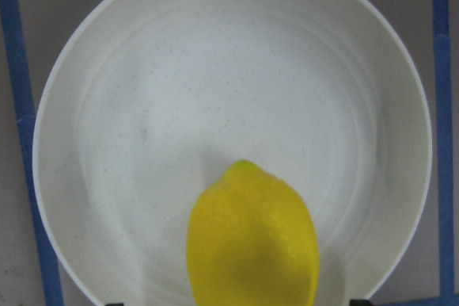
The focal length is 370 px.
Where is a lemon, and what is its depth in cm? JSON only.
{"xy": [253, 255], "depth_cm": 15.5}
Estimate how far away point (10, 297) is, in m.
0.205
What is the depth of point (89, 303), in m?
0.210
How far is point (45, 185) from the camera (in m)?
0.176
